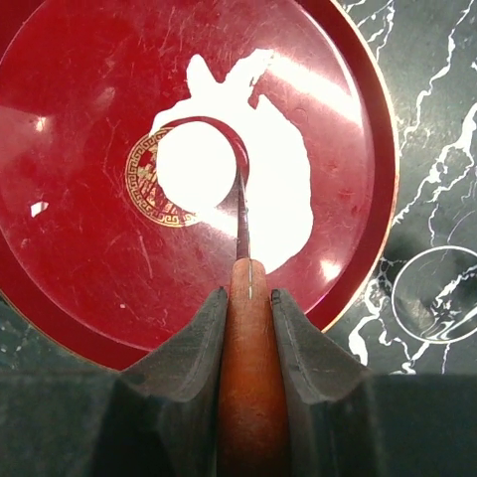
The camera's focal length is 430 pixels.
[request] If someone said the round white dumpling wrapper is farther from the camera than the brown wooden tool handle, would they be wrong or right? Format: JSON
[reply] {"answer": "right"}
[request] For a loop over y counting up from 0 in top-left-origin pixel coordinates, which is reached first, the brown wooden tool handle or the round white dumpling wrapper? Format: JSON
[reply] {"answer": "the round white dumpling wrapper"}
